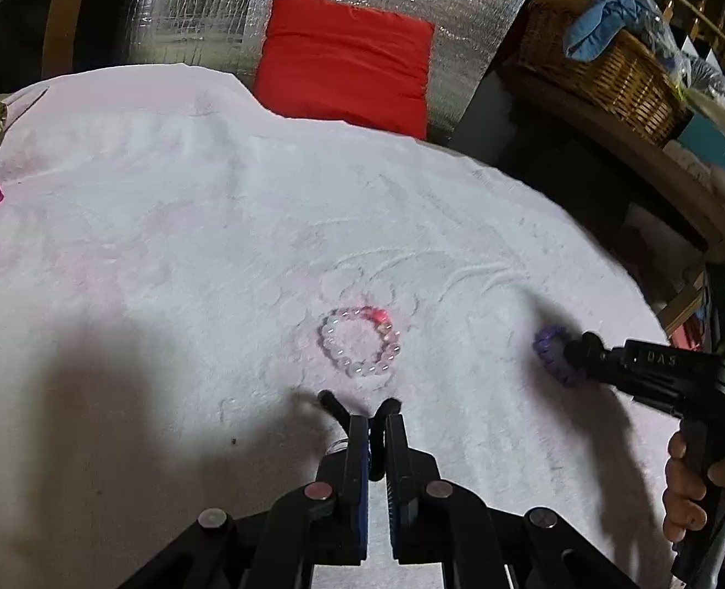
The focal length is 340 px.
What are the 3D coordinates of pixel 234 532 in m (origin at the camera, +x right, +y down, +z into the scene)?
(-0.030, 0.053, 0.059)

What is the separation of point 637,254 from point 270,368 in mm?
944

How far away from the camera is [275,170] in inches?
12.58

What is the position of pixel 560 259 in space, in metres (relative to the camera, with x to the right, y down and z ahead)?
(0.260, -0.054, 0.392)

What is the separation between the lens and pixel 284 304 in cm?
19.8

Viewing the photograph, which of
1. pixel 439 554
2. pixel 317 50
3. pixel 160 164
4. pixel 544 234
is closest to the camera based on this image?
pixel 439 554

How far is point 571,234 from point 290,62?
638 millimetres

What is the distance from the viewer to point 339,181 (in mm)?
335

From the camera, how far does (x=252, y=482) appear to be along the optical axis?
4.92 inches

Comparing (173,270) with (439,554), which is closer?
(439,554)

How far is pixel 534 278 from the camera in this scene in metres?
0.316

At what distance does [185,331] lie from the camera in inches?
6.55

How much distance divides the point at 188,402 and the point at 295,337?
2.72 inches

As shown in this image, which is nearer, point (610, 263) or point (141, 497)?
point (141, 497)

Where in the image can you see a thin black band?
(336, 405)

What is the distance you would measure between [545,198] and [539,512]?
27.16 inches

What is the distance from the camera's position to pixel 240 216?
0.247 meters

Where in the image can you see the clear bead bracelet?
[361, 340]

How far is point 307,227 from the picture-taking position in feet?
0.842
